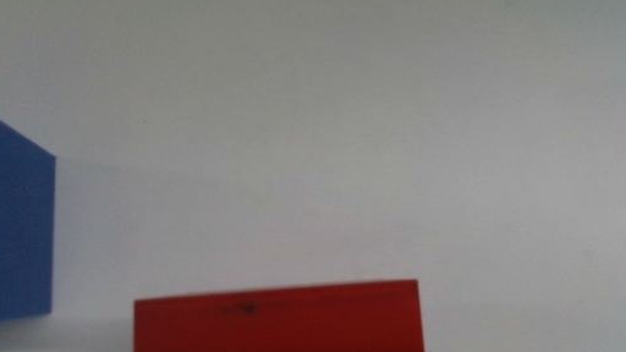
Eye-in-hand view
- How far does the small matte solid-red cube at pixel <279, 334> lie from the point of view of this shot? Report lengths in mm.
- It's roughly 94 millimetres from the lens.
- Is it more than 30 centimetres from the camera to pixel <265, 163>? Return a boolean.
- False
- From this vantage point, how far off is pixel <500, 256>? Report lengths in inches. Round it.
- It's roughly 7 inches from the lens.
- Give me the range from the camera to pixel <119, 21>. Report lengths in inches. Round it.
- That's 8 inches.
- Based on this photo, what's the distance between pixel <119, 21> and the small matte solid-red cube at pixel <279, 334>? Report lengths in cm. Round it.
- Best guess: 14 centimetres.
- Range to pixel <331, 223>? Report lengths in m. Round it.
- 0.18 metres, roughly.
